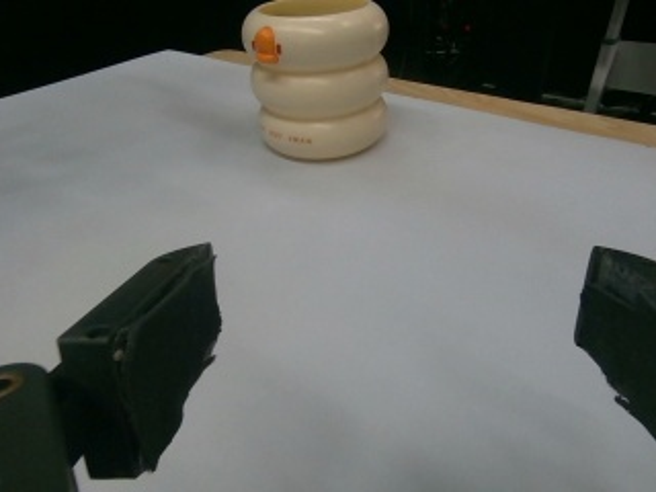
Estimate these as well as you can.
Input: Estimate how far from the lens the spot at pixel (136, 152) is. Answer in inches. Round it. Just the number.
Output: 15
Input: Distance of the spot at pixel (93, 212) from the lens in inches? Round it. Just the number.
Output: 12
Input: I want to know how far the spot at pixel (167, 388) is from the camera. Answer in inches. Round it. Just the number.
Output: 3
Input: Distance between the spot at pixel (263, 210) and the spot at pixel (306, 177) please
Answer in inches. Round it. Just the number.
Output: 2
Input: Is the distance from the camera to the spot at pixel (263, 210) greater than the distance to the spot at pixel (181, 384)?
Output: yes
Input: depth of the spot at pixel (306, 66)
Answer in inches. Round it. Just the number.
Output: 11
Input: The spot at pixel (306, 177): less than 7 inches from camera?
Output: no
